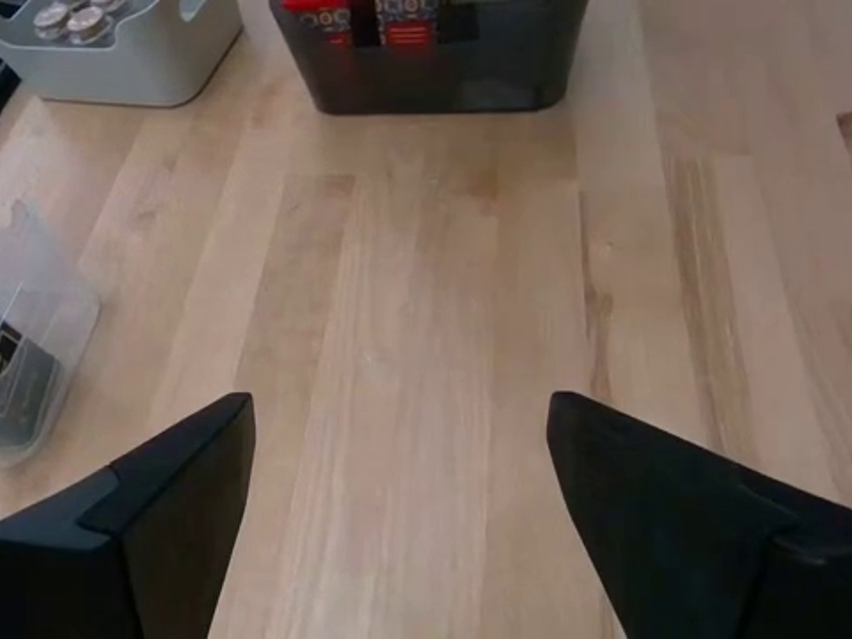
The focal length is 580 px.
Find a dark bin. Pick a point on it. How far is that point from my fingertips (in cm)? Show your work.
Where the fingertips would meet: pixel (397, 426), depth ≈ 11.0 cm
Dark bin: pixel (499, 71), depth ≈ 35.9 cm
Ahead = object depth - fingertip depth = 35.9 - 11.0 = 24.9 cm
Right of the fingertips ≈ 8.8 cm
Down from the fingertips ≈ -17.8 cm
Distance = √(ahead² + right² + down²) = √(24.9² + 8.8² + (-17.8)²) = 31.8 cm
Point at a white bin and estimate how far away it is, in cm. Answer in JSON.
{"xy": [148, 68], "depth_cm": 43.0}
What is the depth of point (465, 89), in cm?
37.6
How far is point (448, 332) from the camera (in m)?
0.312
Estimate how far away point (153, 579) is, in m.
0.067
